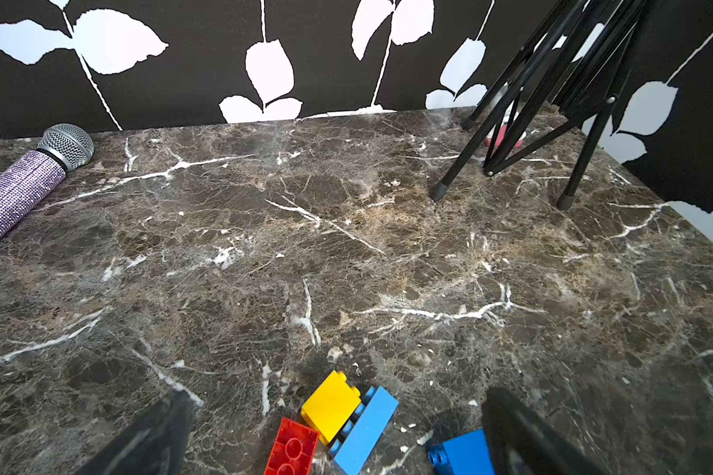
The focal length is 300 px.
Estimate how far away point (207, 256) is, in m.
0.346
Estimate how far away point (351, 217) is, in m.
0.407
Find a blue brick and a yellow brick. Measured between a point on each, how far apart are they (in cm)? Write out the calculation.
Blue brick: pixel (361, 433), depth ≈ 23.4 cm
Yellow brick: pixel (328, 408), depth ≈ 24.1 cm
Difference in the image plane ≈ 2.9 cm
Depth difference = 24.1 - 23.4 = 0.7 cm
Straight-line distance = √(difference in the image plane² + depth difference²) = √(2.9² + 0.7²) = 3.0 cm
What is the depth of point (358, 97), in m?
0.565
